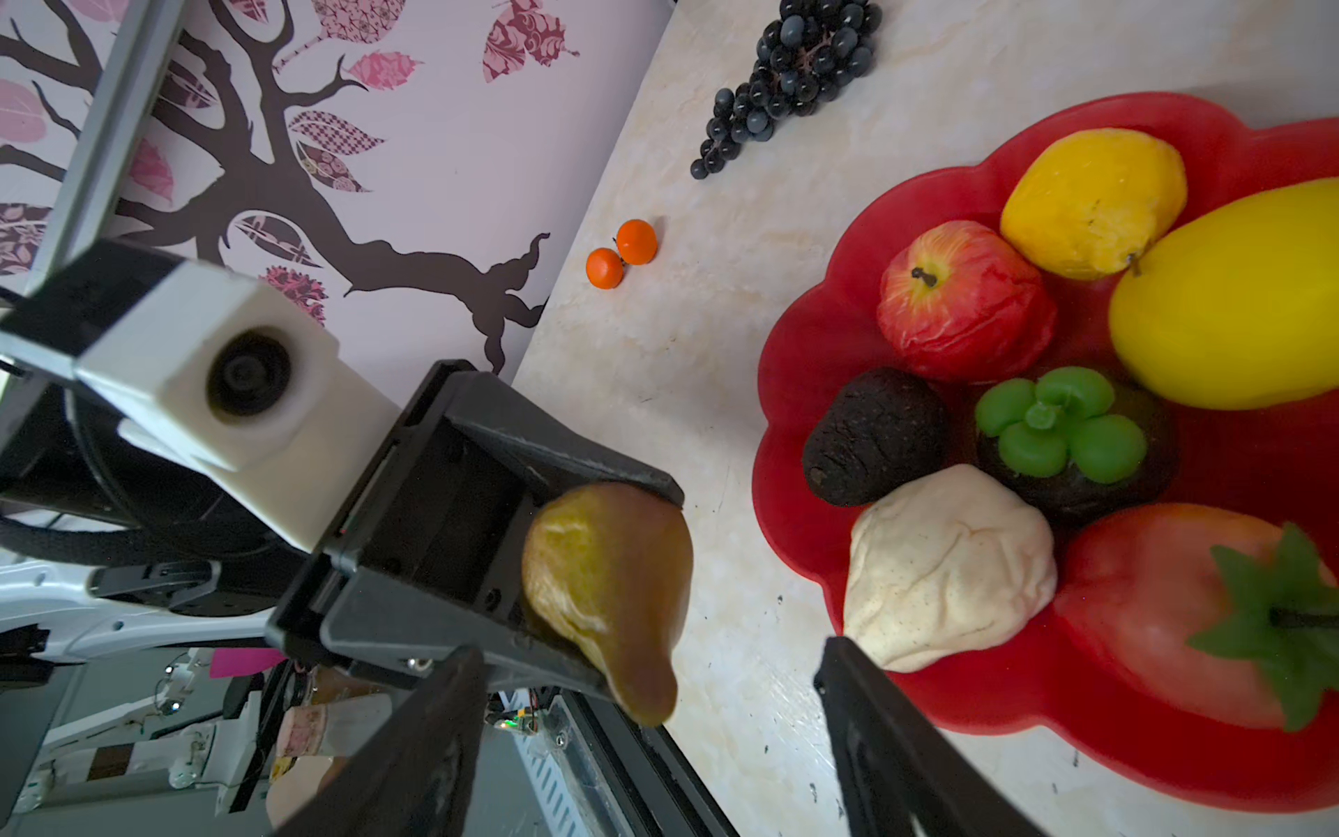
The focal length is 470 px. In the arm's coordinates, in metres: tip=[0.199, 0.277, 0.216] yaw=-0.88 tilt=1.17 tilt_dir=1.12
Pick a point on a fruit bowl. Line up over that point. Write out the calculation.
Fruit bowl: at (987, 684)
Spot straight below the gripper: (931, 686)
Offset right in the image: about 0.020 m
Offset up in the image: about 0.000 m
Image right, in the arm's axes = (cos(yaw), sin(yaw)) = (cos(-0.88), sin(-0.88)) = (0.637, -0.771)
Image up, in the arm's axes = (-sin(yaw), cos(yaw)) = (0.771, 0.637)
Move = offset right * image right + offset up * image up = 0.020 * (0.637, -0.771) + 0.000 * (0.771, 0.637) = (0.013, -0.015) m
New position = tip + move = (0.199, 0.277) + (0.013, -0.015) = (0.212, 0.262) m
Length of the move = sqrt(0.013^2 + (-0.015)^2) = 0.01985 m
Lined up already (within 0.02 m)? 0.01985 < 0.02, so yes
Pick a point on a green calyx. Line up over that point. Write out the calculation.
Green calyx: at (1048, 420)
Spot straight below the gripper: (931, 686)
Offset right in the image: about 0.071 m
Offset up in the image: about 0.076 m
Image right, in the arm's axes = (cos(yaw), sin(yaw)) = (cos(-0.88), sin(-0.88)) = (0.637, -0.771)
Image up, in the arm's axes = (-sin(yaw), cos(yaw)) = (0.771, 0.637)
Move = offset right * image right + offset up * image up = 0.071 * (0.637, -0.771) + 0.076 * (0.771, 0.637) = (0.104, -0.006) m
New position = tip + move = (0.199, 0.277) + (0.104, -0.006) = (0.303, 0.271) m
Length of the move = sqrt(0.104^2 + (-0.006)^2) = 0.104 m
Lined up already (within 0.02 m)? 0.104 >= 0.02, so no
